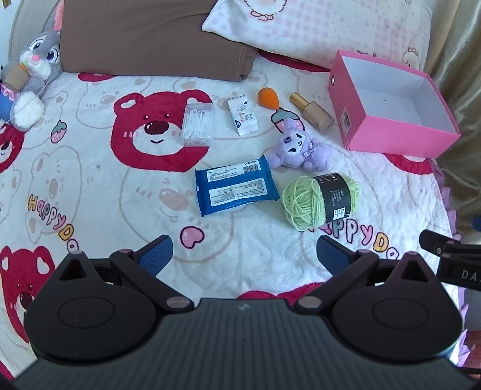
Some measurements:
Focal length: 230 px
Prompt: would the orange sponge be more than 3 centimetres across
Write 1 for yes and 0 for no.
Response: 1

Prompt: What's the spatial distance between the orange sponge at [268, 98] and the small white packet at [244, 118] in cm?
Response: 7.0 centimetres

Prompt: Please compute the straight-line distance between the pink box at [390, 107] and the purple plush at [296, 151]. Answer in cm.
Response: 33.3 centimetres

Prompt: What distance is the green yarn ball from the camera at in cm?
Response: 30.2 centimetres

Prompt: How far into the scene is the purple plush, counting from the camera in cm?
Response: 37.2 centimetres

